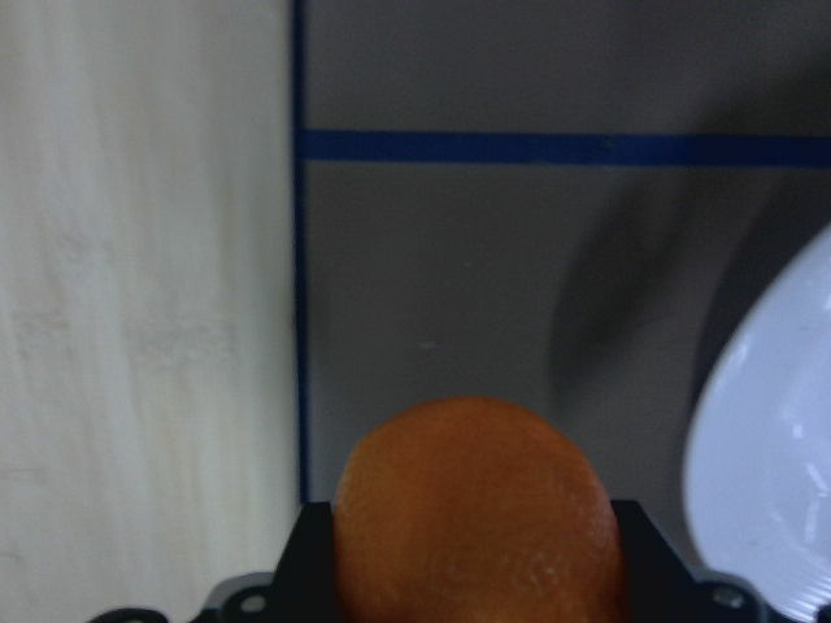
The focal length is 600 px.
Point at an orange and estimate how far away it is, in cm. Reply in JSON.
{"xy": [474, 518], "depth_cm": 12.3}
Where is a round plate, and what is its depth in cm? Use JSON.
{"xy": [757, 460], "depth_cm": 22.4}
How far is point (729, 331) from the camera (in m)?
0.219
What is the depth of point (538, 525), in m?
0.122
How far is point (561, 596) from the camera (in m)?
0.116
